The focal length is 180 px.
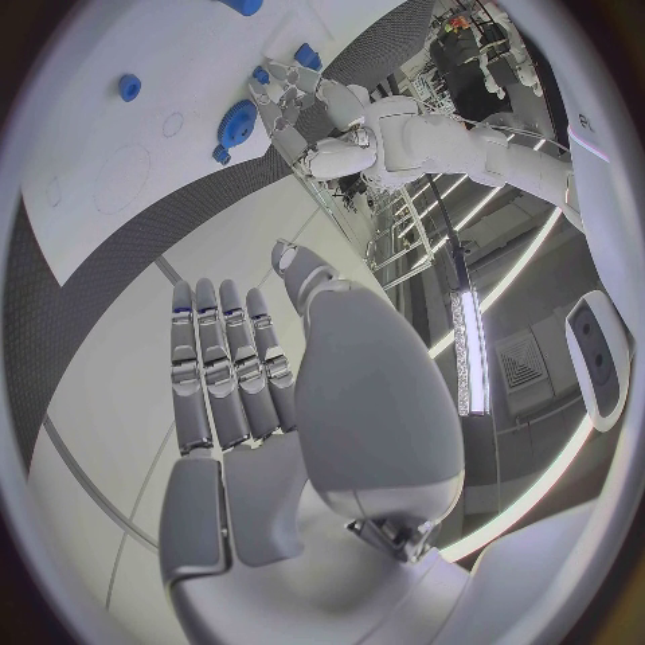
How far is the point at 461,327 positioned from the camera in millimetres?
514

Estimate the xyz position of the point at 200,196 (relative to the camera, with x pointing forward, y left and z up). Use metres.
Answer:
(0.250, 0.202, 0.175)

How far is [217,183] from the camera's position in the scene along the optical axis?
0.867ft

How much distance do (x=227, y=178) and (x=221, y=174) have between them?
0.116 feet

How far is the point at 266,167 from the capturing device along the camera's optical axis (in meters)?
0.40

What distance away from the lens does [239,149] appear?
23.7cm

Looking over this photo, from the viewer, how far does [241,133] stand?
178 millimetres

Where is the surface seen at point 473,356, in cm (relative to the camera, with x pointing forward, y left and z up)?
(46.5, -52.3, -9.3)

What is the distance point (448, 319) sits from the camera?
191.2 cm

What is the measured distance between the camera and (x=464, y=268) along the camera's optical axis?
0.54 meters

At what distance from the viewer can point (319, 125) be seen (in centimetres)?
40.4

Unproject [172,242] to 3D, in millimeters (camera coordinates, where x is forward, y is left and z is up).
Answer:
(265, 270, 120)

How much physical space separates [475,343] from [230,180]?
78.5 centimetres

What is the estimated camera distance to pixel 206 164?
0.20m
